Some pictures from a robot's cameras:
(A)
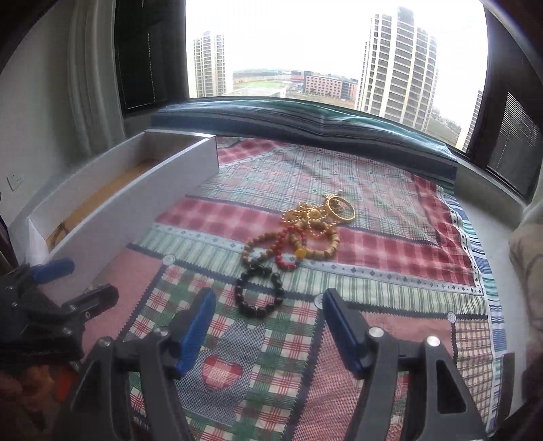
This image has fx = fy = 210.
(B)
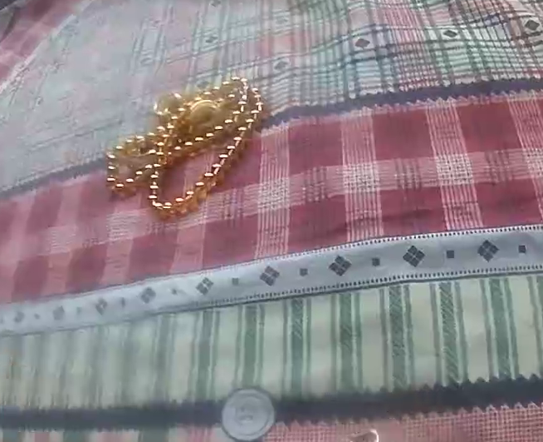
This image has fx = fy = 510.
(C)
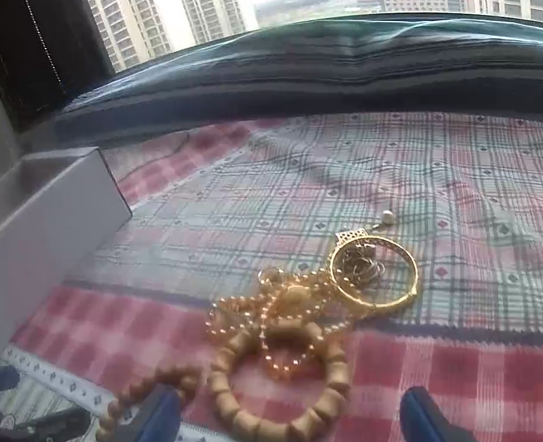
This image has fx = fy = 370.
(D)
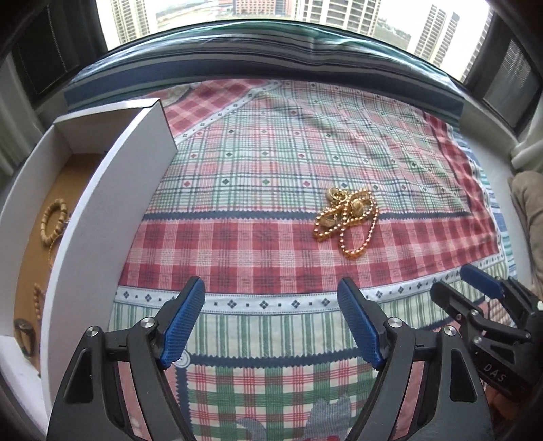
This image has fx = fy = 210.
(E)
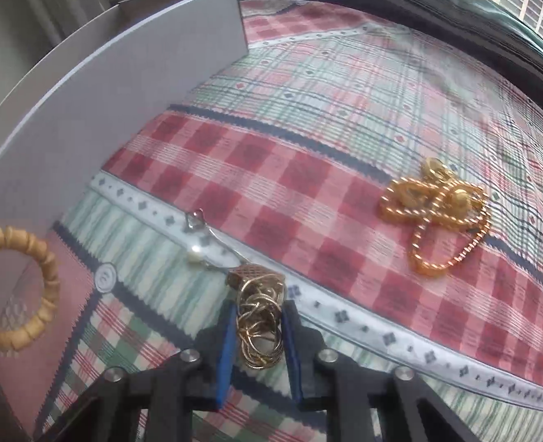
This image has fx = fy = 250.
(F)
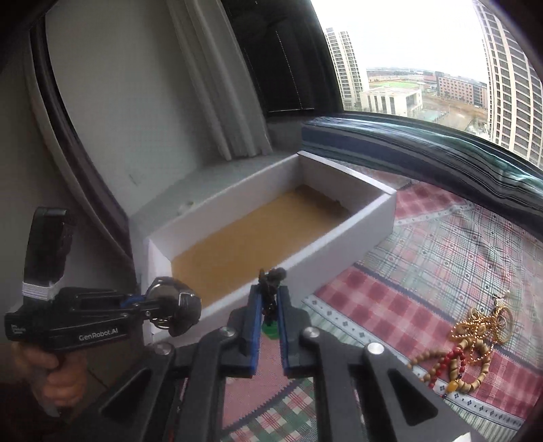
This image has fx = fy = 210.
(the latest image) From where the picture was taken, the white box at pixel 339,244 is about 29.7 cm away.
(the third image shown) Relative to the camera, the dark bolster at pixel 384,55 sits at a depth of 42.3 cm.
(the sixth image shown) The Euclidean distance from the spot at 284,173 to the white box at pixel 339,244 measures 30.2 cm.
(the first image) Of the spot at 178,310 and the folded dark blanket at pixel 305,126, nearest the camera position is the spot at 178,310.
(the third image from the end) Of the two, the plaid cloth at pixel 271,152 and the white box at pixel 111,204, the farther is the plaid cloth.
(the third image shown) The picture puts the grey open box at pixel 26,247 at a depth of 31.7 cm.
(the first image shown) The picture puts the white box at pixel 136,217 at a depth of 32.1 cm.
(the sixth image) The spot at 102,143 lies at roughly 68.8 cm from the camera.
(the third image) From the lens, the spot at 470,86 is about 39.2 cm away.
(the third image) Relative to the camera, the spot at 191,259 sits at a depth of 31.8 cm.
